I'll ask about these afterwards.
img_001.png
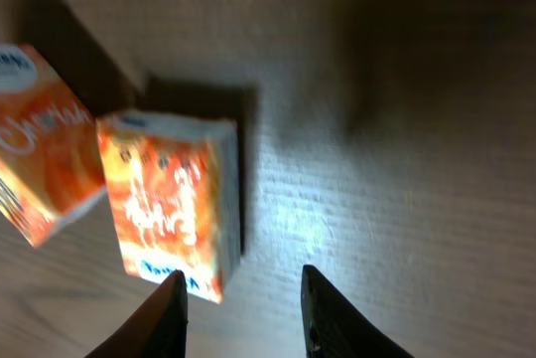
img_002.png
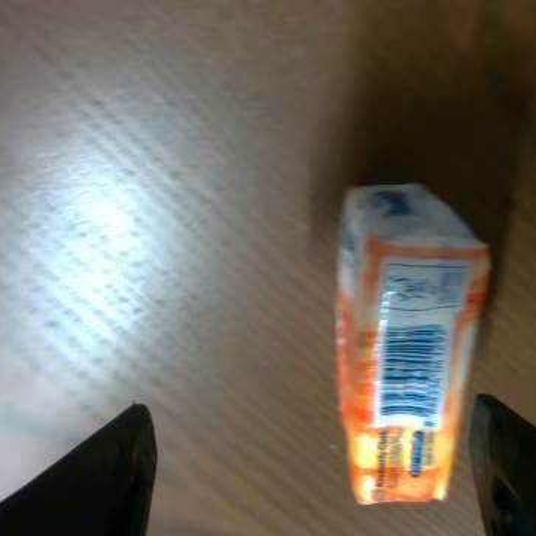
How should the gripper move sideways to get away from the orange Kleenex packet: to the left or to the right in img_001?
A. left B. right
B

